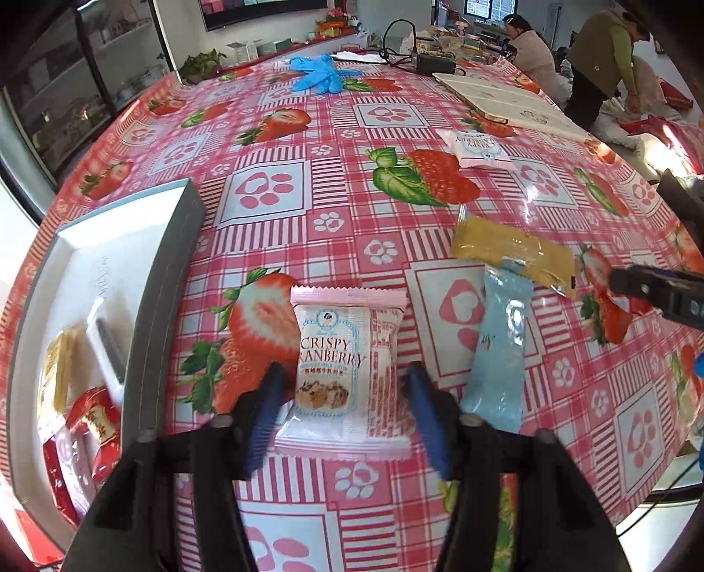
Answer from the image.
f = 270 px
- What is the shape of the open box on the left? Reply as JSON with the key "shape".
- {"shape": "rectangular"}
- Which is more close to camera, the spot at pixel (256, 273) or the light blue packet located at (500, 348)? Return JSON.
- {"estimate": "light blue packet located at (500, 348)"}
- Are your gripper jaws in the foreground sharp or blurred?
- They look blurred and out of focus.
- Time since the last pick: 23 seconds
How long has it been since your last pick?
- 23 seconds
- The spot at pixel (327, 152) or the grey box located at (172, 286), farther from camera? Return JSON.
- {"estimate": "spot at pixel (327, 152)"}
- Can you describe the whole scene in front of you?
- You are over a table with a bright patterned cover, with several wrapped packets lying on it and an open box holding more packets on the left. Your gripper jaws are on either side of one packet. A blue glove and assorted clutter sit farther back, and two people are in the background.
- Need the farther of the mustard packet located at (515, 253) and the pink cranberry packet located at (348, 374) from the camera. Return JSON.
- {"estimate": "mustard packet"}
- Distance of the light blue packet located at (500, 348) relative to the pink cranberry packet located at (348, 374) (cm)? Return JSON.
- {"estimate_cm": 7.4}
